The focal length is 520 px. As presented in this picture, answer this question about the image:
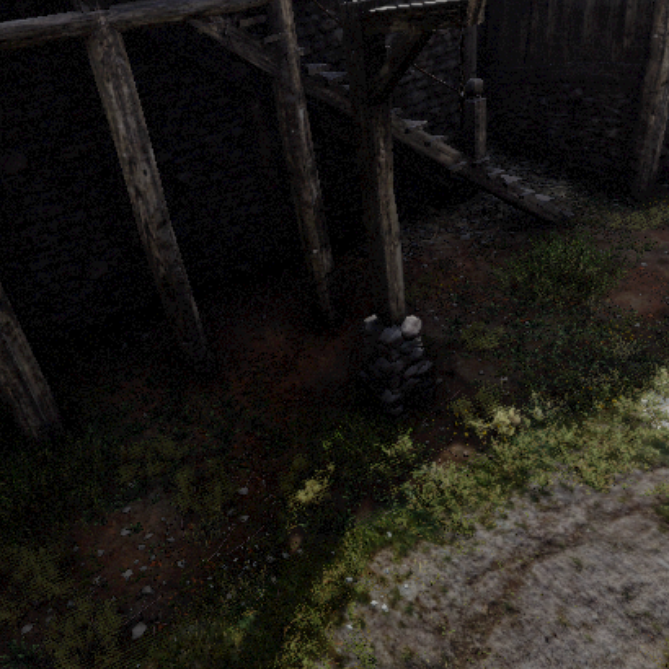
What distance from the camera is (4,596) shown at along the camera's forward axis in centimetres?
525

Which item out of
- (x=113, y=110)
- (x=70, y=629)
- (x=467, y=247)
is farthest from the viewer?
(x=467, y=247)

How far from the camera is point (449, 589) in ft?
16.0

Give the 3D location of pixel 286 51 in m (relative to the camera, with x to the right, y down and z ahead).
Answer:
(-0.67, -3.80, 6.87)

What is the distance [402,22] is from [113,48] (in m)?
3.47

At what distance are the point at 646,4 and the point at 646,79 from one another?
1367mm

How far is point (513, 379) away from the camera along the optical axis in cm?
756

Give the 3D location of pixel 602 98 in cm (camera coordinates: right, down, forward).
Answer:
(582, -519, 1185)

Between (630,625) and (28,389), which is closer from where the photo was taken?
(630,625)

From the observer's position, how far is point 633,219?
10952 millimetres

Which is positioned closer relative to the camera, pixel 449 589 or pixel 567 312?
pixel 449 589

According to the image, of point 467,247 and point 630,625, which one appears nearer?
point 630,625

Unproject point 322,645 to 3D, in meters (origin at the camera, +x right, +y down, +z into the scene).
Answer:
(-0.13, 2.67, 4.58)

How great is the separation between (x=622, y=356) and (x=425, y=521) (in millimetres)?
4080

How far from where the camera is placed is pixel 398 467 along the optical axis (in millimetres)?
6333

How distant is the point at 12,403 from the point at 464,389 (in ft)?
20.1

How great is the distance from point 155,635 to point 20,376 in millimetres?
3744

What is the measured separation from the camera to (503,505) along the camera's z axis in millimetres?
5679

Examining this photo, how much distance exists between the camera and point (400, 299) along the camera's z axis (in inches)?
260

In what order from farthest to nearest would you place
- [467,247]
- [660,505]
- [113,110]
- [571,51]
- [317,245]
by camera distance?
[571,51], [467,247], [317,245], [113,110], [660,505]

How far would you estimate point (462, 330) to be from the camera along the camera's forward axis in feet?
27.7

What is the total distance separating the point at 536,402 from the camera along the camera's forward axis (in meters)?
6.93

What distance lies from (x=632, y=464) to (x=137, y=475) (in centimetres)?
570
